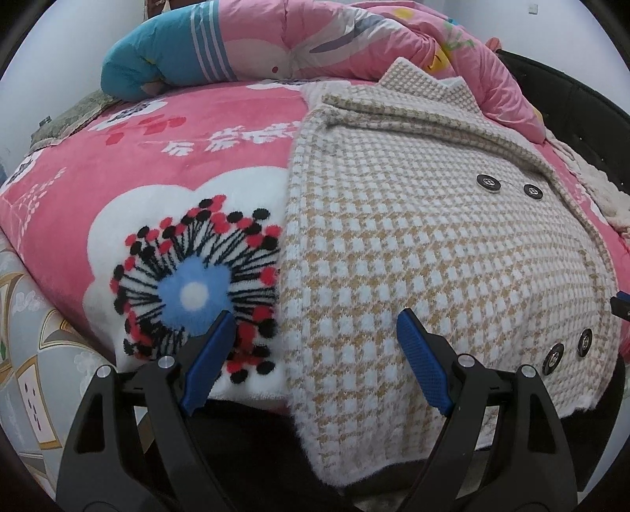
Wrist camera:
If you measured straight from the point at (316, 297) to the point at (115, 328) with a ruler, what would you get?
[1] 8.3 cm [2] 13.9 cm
[2] 13.9 cm
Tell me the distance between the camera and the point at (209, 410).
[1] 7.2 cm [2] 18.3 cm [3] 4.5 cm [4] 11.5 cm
[4] 11.5 cm
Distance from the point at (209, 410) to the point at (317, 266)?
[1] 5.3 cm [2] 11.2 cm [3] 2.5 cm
[2] 11.2 cm
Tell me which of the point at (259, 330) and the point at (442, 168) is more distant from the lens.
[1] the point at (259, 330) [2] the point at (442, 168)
[2] the point at (442, 168)
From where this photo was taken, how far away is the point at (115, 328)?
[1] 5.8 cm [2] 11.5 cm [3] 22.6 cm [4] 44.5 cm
[2] 11.5 cm
